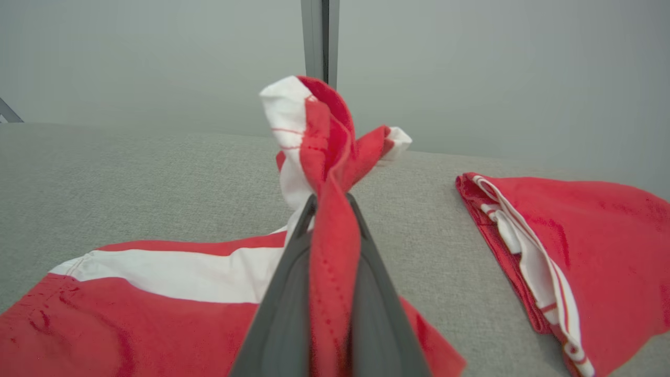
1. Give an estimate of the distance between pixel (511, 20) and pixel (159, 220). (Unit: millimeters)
Close to 570 mm.
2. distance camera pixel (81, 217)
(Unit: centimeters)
Estimated at 24.0 cm.
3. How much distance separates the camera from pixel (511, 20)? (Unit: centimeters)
40.6 cm.
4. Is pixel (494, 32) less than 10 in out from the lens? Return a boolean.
false
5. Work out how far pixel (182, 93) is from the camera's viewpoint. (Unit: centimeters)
Its depth is about 60.5 cm.
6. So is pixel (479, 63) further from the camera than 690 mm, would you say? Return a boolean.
false
